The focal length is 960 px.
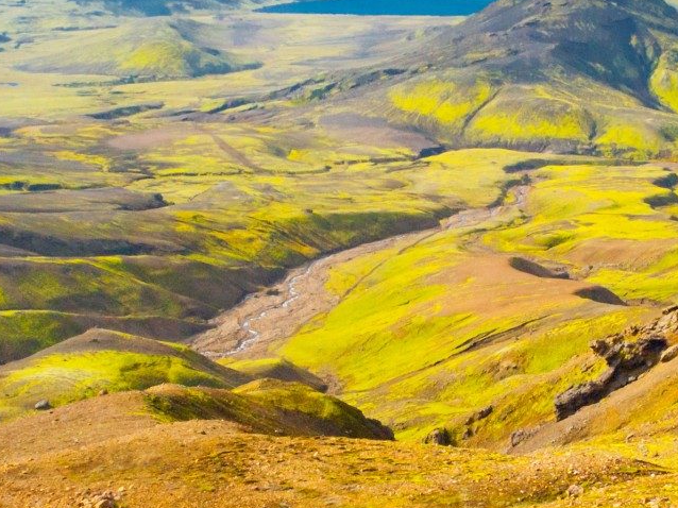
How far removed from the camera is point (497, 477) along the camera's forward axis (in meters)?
39.8

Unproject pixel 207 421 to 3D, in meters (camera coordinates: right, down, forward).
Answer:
(-6.73, 8.97, 53.24)

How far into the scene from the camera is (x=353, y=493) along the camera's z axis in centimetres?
3948

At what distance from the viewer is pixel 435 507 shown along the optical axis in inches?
1453

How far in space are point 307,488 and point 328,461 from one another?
404cm

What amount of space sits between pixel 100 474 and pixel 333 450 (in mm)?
10319

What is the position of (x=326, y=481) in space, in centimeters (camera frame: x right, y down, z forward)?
(-38, 971, 4139)

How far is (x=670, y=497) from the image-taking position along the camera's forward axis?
31.0m

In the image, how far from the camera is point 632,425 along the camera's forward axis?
6634cm

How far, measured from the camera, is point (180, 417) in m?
60.9

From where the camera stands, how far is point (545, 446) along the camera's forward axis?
74.3 metres

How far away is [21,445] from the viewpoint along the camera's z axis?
58.6 meters

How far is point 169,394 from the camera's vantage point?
6309cm

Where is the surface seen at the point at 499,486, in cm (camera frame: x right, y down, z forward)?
(659, 952, 3853)
